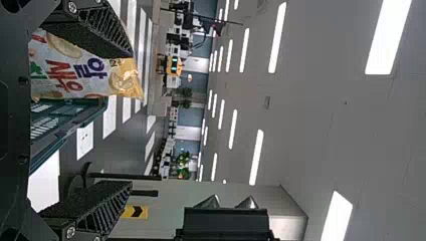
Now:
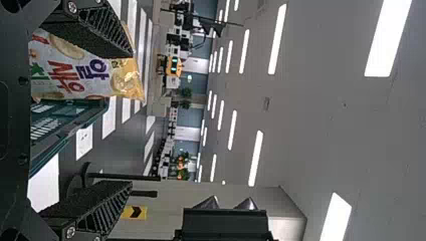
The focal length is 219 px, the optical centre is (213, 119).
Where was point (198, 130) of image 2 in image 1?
[199, 129]
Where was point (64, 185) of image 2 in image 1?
[65, 185]
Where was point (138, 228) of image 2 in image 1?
[138, 228]
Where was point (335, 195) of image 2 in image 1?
[335, 193]
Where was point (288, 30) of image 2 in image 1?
[288, 29]
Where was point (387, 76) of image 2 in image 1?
[387, 74]
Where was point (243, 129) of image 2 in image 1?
[244, 128]
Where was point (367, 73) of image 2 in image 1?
[367, 72]
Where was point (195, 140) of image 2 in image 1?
[195, 139]
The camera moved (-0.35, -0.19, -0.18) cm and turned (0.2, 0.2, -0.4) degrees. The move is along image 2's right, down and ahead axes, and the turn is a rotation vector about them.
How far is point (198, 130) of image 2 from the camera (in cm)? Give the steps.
Same point in image 1: (199, 129)
Lens distortion: small
Without the rotation = (199, 129) rotated by (-0.2, -0.2, 0.4) degrees = (198, 130)
Shift in x = 198 − 198 = 0 px, too small to triangulate
Depth by eye ≈ 1302.2 cm
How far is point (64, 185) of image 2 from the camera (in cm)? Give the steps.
Same point in image 1: (65, 185)
Lens distortion: small
Without the rotation = (65, 185) rotated by (-0.2, -0.2, 0.4) degrees = (63, 185)
Shift in x = 63 − 64 = -1 px, too small to triangulate
Depth by eye ≈ 213.8 cm
